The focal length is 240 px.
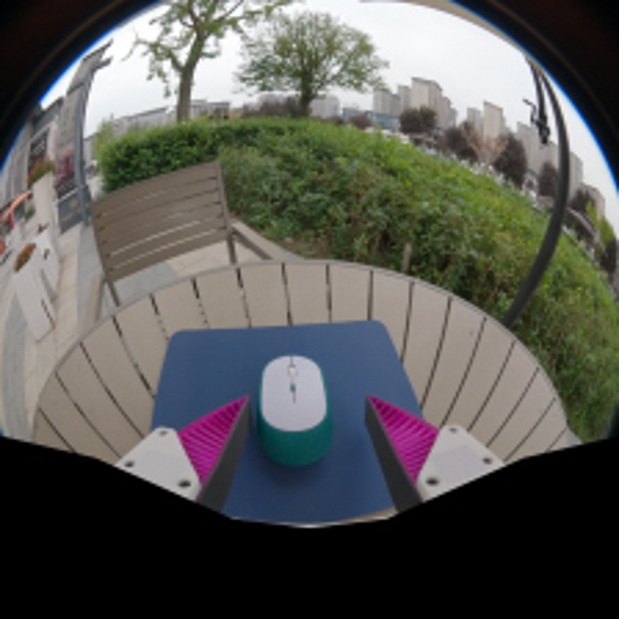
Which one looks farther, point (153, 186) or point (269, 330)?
point (153, 186)

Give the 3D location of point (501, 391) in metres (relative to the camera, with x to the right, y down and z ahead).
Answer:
(0.246, 0.106, 0.220)

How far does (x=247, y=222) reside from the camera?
79.12 inches

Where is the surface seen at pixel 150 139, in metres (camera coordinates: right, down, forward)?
(-1.854, -1.968, 1.766)

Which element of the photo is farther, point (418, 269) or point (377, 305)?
point (418, 269)

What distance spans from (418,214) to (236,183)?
1.650 metres

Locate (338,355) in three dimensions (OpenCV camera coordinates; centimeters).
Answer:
(3.1, 5.0, 25.4)

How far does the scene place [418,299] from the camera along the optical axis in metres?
0.341

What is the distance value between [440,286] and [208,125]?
320.2cm

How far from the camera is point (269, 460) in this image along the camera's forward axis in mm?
168

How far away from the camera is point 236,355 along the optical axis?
0.798ft

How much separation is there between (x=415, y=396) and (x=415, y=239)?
136.7 cm

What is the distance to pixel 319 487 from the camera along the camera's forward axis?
0.499ft

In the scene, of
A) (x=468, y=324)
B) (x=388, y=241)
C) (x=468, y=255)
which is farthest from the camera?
(x=388, y=241)

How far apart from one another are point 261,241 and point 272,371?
55.6cm

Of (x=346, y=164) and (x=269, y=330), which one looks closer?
(x=269, y=330)

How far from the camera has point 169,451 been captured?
76 mm

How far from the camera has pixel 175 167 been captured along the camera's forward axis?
2268mm

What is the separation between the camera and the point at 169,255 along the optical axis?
0.670 meters

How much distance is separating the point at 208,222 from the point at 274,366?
682 millimetres

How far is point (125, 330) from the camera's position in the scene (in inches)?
9.86

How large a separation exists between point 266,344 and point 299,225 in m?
1.817

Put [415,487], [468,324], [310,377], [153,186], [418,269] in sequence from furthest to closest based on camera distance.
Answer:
1. [418,269]
2. [153,186]
3. [468,324]
4. [310,377]
5. [415,487]
